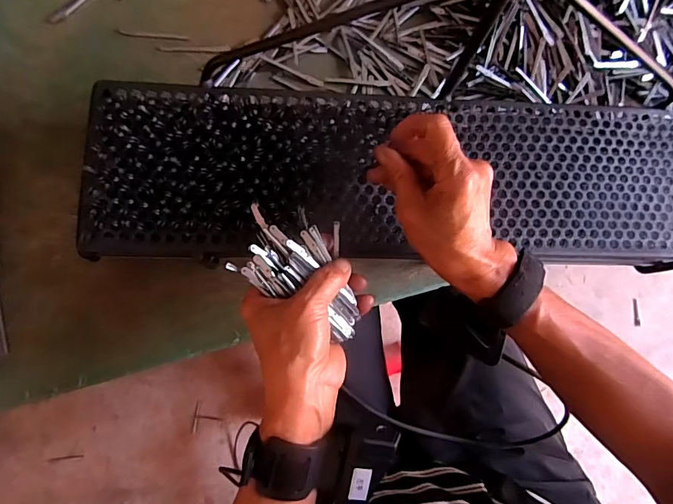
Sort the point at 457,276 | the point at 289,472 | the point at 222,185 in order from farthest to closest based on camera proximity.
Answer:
the point at 222,185, the point at 457,276, the point at 289,472

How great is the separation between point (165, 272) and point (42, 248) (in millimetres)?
114

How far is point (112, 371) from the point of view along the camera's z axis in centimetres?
41.0

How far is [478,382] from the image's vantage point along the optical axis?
1.491 ft

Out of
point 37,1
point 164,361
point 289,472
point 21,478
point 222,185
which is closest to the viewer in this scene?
point 289,472

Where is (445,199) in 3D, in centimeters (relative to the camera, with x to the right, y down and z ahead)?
(7.1, -3.4, 28.2)

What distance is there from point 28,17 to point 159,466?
0.825 m

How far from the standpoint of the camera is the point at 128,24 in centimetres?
46.4

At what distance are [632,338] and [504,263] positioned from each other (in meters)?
0.919

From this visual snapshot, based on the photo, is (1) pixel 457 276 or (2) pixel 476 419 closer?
(1) pixel 457 276

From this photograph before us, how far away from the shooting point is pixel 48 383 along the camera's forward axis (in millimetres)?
403

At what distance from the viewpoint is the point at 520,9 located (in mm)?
438

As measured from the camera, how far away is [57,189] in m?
0.439

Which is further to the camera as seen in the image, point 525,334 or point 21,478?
point 21,478

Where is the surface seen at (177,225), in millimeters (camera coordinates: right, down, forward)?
(-125, -21, 358)

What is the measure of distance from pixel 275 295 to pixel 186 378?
0.750 m

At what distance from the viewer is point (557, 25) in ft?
1.457

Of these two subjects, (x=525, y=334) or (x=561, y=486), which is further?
(x=561, y=486)

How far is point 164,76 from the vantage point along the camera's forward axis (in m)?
0.456

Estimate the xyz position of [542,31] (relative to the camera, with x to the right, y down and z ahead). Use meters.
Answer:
(0.215, -0.230, 0.446)

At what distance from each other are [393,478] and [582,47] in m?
0.463

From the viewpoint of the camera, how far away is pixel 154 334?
416 mm

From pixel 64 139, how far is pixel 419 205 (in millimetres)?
364
